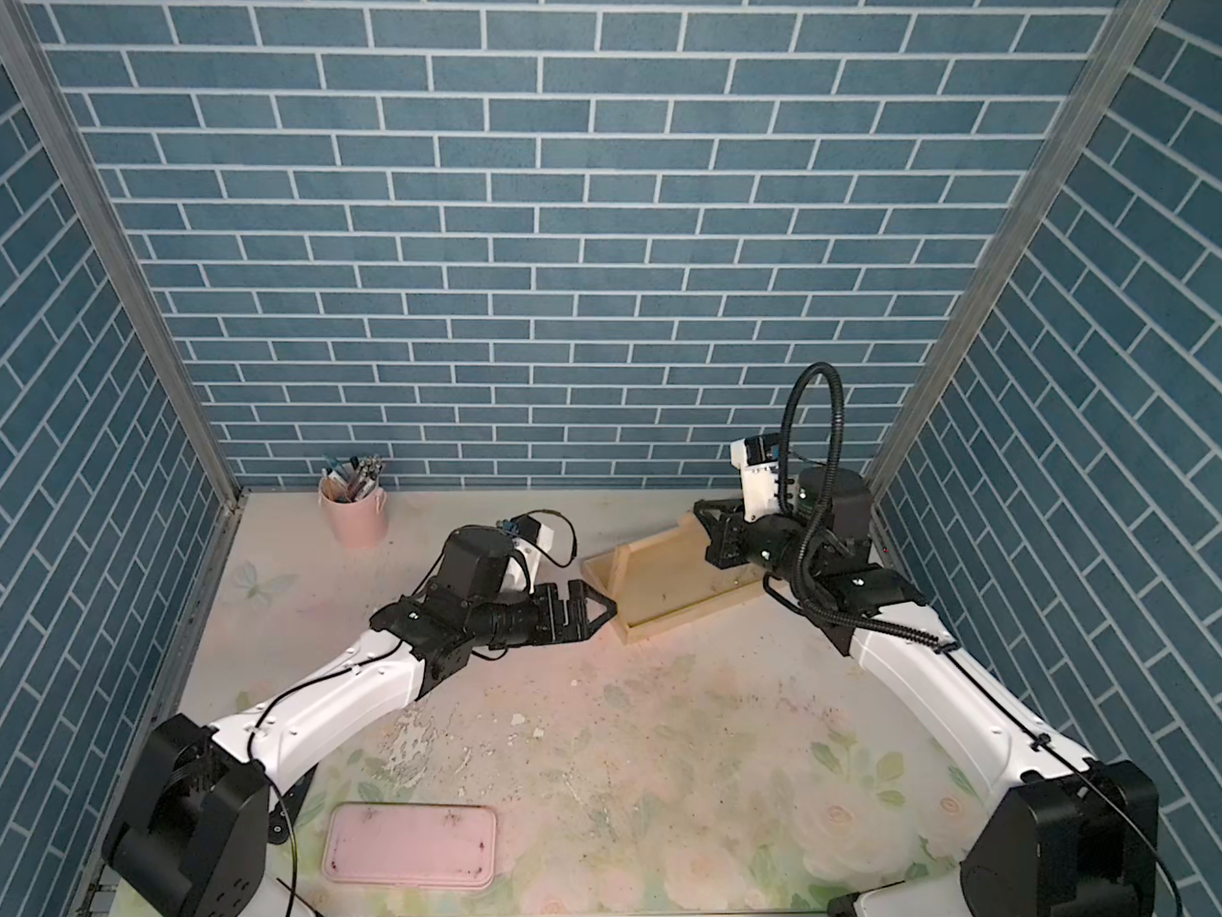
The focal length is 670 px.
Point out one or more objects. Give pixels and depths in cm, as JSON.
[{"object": "pink pen holder cup", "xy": [360, 524], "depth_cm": 111.3}, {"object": "pens in cup", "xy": [341, 483], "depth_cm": 110.2}]
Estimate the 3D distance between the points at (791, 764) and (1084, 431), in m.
0.54
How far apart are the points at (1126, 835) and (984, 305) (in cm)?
81.6
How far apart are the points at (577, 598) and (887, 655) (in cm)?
29.1
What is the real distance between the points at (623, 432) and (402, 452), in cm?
39.3
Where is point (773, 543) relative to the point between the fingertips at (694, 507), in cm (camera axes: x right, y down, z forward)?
5.1, 4.7, -12.5
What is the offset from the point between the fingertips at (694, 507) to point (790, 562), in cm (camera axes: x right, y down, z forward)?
6.1, 6.5, -14.4
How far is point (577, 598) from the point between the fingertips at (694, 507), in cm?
22.0
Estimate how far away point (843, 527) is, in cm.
62.2
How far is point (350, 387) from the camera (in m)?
1.10
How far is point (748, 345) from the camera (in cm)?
103.9
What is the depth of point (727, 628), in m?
1.06
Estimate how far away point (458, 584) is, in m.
0.64
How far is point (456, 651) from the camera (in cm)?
62.6
